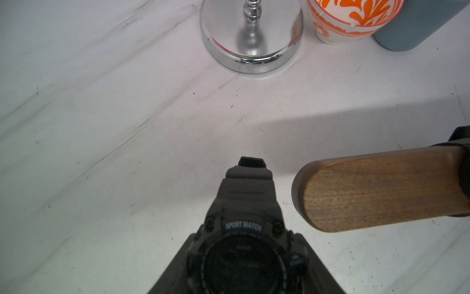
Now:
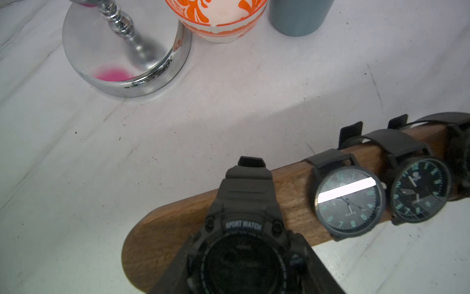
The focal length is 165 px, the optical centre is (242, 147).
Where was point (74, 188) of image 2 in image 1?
[187, 140]
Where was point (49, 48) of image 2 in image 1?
[179, 20]
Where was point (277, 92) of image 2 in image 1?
[374, 94]
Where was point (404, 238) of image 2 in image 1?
out of view
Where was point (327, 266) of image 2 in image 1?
[411, 255]
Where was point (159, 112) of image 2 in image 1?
[268, 90]
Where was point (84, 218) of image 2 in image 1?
[193, 168]
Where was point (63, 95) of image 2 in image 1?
[185, 61]
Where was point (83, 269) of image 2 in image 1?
[188, 212]
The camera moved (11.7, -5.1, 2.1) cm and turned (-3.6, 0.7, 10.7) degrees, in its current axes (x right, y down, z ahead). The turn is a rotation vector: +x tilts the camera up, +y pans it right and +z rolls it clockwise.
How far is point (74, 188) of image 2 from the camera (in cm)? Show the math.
Same point in image 1: (187, 140)
Lens distortion: small
Corrected for the turn = (187, 140) rotated by (3.6, -0.7, -10.7) degrees = (183, 140)
Disparity in x = 183 − 74 = 109 px
Pixels from centre = 183 − 242 = -59 px
Depth = (focal length × move right − pixels from centre × move ahead) / disparity = (165 × 11.7 − (-59) × 2.1) / 109 = (1930.5 − (-123.9)) / 109 = 2054.4 / 109 = 18.8 cm
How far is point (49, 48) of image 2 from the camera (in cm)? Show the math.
Same point in image 1: (179, 20)
Lens distortion: small, but non-square pixels can throw off triangulation
Depth by eye ≈ 21.0 cm
